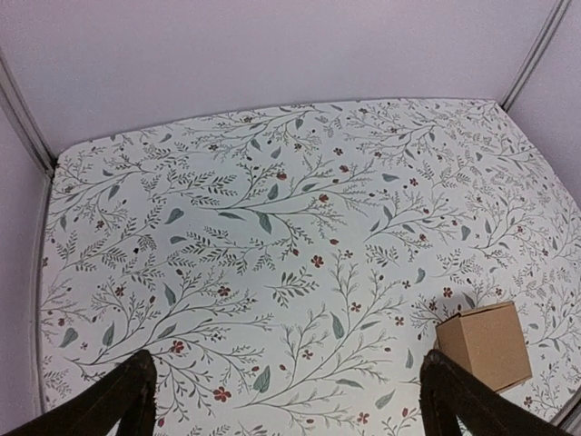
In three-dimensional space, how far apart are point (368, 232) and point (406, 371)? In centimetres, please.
Around 20.4 cm

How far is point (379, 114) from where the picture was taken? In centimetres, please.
Around 60.2 cm

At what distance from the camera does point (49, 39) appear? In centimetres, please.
Around 31.7 cm

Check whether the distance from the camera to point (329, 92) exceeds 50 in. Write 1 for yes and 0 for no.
0

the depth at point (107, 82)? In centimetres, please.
Around 42.0 cm

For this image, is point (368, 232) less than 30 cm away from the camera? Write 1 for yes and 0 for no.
0

